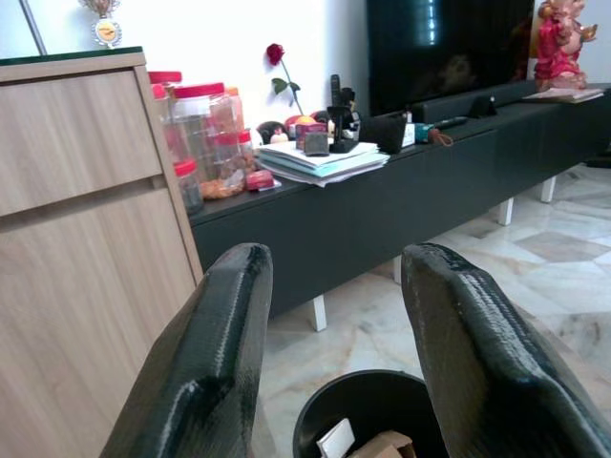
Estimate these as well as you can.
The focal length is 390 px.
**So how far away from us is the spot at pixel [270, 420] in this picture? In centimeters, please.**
98.3cm

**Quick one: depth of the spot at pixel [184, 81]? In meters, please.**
1.124m

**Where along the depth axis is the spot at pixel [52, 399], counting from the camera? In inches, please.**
23.8in

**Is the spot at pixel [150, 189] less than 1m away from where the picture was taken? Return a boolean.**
true

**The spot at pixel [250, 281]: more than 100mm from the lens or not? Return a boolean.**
false

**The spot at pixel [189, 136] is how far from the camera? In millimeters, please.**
893mm

